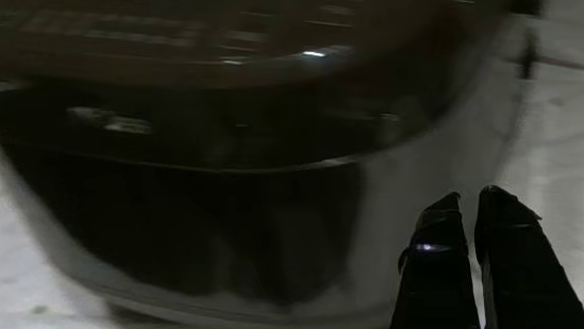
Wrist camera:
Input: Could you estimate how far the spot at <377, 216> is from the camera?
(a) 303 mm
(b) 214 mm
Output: (a) 303 mm
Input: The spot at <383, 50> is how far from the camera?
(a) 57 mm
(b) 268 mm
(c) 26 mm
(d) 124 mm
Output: (b) 268 mm
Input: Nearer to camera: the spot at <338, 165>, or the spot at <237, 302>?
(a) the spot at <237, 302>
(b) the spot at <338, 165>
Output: (b) the spot at <338, 165>
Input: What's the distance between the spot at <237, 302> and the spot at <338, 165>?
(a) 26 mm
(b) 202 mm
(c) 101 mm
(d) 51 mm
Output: (c) 101 mm
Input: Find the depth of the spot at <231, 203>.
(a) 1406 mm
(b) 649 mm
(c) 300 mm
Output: (c) 300 mm
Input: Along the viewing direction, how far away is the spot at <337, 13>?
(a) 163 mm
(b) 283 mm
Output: (b) 283 mm
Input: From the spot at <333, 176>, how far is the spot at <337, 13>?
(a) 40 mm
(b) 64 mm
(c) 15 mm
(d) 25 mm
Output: (b) 64 mm
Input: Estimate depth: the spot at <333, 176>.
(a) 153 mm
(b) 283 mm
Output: (b) 283 mm
